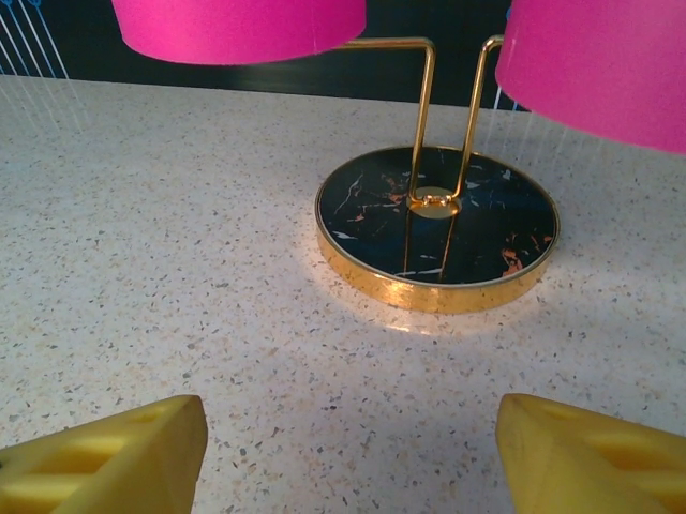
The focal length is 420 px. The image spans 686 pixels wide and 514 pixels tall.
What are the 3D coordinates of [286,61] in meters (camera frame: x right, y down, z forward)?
(-0.061, -0.211, 0.440)

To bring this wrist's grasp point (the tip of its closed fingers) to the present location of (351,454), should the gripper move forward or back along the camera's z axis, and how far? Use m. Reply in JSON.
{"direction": "forward", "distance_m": 0.084}

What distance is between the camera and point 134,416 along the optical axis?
0.263ft

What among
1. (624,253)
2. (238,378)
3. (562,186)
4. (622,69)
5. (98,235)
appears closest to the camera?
(622,69)

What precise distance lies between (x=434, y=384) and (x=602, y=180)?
237mm

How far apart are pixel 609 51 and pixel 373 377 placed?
0.530 ft

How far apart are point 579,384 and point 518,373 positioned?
0.03m

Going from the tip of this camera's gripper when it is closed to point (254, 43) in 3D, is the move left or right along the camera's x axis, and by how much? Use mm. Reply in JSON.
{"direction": "left", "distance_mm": 26}

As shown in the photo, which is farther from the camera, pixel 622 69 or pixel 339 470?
pixel 339 470

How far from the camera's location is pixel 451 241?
244 millimetres

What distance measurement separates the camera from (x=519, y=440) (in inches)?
3.28

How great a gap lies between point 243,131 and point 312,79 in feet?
0.35

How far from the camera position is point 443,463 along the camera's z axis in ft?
0.57

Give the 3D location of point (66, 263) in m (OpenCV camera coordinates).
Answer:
(-0.177, 0.002, 0.265)

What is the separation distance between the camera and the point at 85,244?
279 millimetres

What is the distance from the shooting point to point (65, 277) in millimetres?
256

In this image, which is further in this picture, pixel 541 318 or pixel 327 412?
pixel 541 318

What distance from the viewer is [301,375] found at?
0.20 meters

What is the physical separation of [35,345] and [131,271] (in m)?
0.06

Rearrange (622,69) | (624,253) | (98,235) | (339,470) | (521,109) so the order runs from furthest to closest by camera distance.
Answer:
(521,109)
(98,235)
(624,253)
(339,470)
(622,69)

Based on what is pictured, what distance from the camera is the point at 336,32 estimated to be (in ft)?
0.41

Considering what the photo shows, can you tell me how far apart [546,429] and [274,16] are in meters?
0.12

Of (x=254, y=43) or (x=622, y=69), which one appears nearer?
(x=622, y=69)

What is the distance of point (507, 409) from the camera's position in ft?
0.29

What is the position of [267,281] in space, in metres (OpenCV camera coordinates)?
(-0.046, 0.012, 0.252)

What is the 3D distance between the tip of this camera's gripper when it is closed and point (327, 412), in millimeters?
104

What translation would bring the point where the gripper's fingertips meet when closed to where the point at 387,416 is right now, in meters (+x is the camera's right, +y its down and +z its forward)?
(0.018, 0.035, 0.096)
